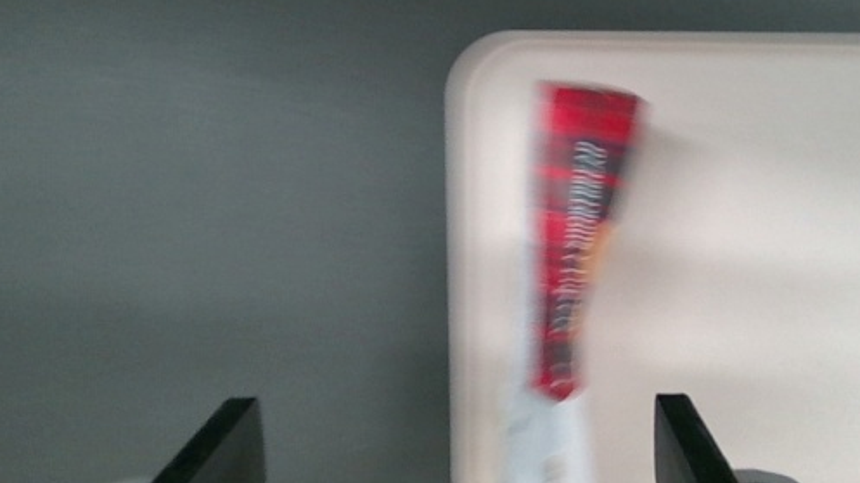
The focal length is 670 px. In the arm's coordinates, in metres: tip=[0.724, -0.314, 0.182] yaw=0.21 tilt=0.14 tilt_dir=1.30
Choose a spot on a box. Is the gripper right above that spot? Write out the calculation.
Box: pixel (570, 283)
Going straight down, the gripper lands at: (454, 275)
Gap right in the picture ≈ 0.054 m
Gap up in the picture ≈ 0.002 m
Picture right, in the arm's axes = (cos(yaw), sin(yaw)) = (cos(0.21), sin(0.21)) = (0.978, 0.208)
Picture up, in the arm's axes = (-sin(yaw), cos(yaw)) = (-0.208, 0.978)
Move = gap right * picture right + gap up * picture up = 0.054 * (0.978, 0.208) + 0.002 * (-0.208, 0.978) = (0.052, 0.013) m
Target = tip + move = (0.724, -0.314) + (0.052, 0.013) = (0.776, -0.301) m
Distance to move = sqrt(0.052^2 + 0.013^2) = 0.054 m
Lined up (within 0.02 m)? 0.054 >= 0.02, so no
